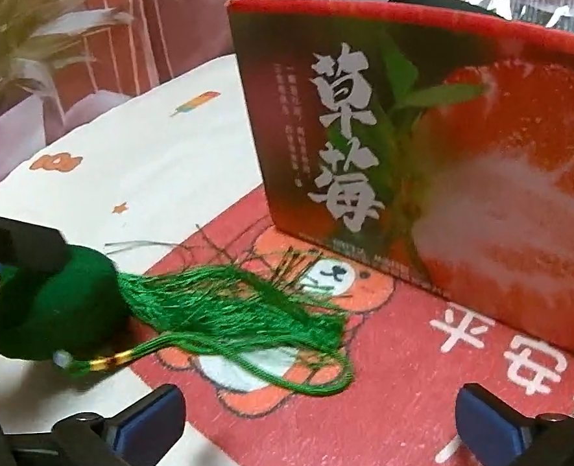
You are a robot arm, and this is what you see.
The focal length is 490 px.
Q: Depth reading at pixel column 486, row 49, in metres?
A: 0.130 m.
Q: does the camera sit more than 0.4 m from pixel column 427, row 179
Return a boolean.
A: False
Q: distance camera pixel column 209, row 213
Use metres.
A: 0.292 m.
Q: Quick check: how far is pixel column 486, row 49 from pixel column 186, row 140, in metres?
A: 0.281 m.
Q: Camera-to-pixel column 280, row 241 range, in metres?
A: 0.260 m.
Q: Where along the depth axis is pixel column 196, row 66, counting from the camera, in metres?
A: 0.522 m.
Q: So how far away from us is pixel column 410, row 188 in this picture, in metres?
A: 0.184 m.
